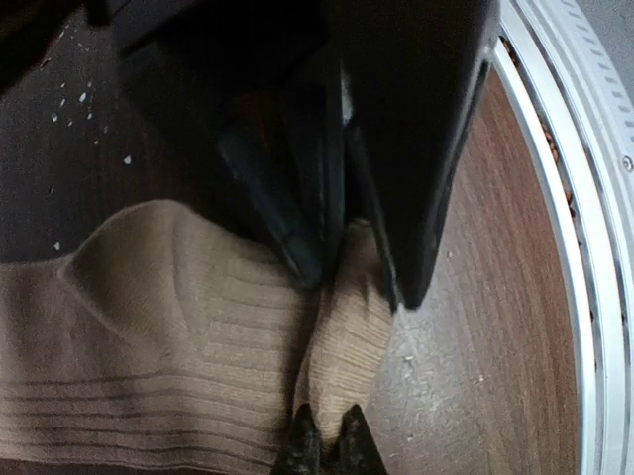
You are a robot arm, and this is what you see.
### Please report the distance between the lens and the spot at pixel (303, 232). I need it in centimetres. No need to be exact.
It's 9 centimetres away.

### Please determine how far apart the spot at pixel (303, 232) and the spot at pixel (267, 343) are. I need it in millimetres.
Straight line: 38 millimetres.

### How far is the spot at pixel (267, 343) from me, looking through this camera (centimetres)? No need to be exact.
The camera is 10 centimetres from the spot at pixel (267, 343).

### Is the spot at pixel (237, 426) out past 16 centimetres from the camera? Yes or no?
No.

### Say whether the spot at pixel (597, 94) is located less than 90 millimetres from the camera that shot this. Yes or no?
No.

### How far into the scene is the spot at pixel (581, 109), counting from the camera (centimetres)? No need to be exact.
14 centimetres from the camera.

